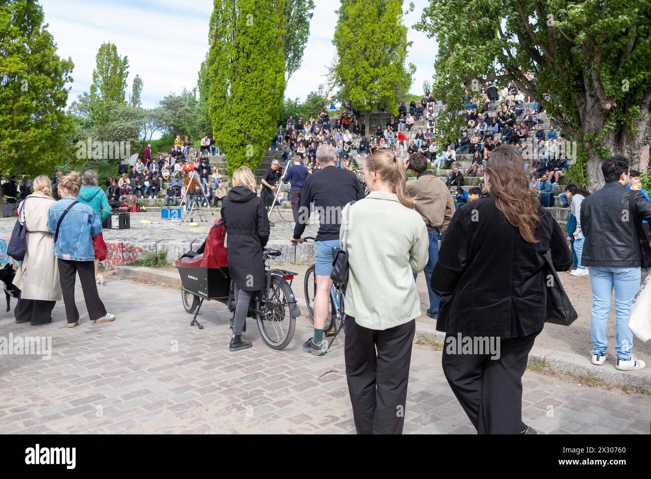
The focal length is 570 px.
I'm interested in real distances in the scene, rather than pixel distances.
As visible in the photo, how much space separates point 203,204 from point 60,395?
19029mm

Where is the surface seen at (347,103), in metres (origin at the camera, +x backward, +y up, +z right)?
(-35.47, 8.48, 1.36)

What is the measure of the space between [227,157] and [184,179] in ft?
26.0

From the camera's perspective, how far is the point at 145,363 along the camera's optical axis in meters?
5.58

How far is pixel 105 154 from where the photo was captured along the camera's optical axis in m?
35.4

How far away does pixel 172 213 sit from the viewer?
19.7m

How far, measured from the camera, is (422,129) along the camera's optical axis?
29312mm

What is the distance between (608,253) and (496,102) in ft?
73.8

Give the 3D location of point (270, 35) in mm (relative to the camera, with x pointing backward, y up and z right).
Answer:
(-27156, 9725, -2620)

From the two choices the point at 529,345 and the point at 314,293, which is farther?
the point at 314,293

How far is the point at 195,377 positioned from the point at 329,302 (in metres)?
1.72

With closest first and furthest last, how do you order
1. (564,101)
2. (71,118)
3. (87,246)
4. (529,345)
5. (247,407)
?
(529,345)
(247,407)
(87,246)
(564,101)
(71,118)

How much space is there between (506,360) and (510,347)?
0.24 ft

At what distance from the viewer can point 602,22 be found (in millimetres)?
8945

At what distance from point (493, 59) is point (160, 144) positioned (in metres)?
32.2

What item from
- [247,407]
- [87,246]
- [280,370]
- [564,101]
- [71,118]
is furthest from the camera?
[71,118]

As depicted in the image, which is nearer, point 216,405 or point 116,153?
point 216,405

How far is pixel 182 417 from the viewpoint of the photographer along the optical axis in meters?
4.25

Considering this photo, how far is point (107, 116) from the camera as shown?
36906mm

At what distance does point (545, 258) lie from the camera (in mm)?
3148

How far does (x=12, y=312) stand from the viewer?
7.96 metres

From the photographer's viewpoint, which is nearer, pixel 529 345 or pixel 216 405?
pixel 529 345

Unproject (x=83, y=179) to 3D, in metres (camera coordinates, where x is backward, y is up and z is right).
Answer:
(-8.27, 0.88, -3.52)
